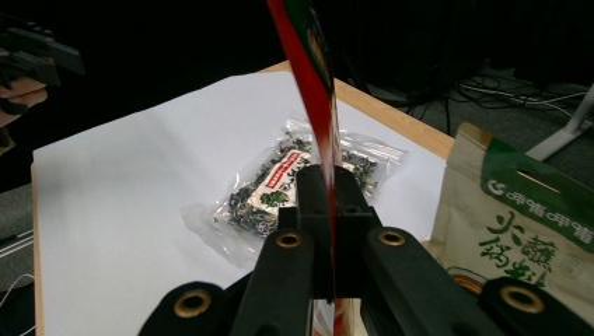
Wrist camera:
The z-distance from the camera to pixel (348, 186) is 0.093 m.
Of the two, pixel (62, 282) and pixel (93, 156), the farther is pixel (93, 156).
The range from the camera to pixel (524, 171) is 0.186 m.
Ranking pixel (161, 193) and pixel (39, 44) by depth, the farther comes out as pixel (161, 193).
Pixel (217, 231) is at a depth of 0.368 m.
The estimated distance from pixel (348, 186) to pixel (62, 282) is 0.398 m.
